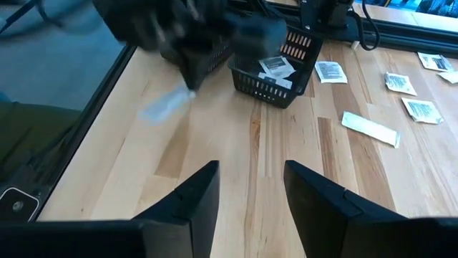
A hand reaching in from which edge of the photo is less likely to knock the narrow white strip wrapper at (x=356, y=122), right or left?
Left
Where should a text box go to avoid covering the narrow white strip wrapper, left or right?
Left
Which half of the photo could be discarded by mistake without losing the white printed packet at (x=424, y=112), right or left?
Left
With sorted(objs, key=lambda o: o.x), would the white printed packet at (x=424, y=112) appear before or after a detection at the image's centre column?
After
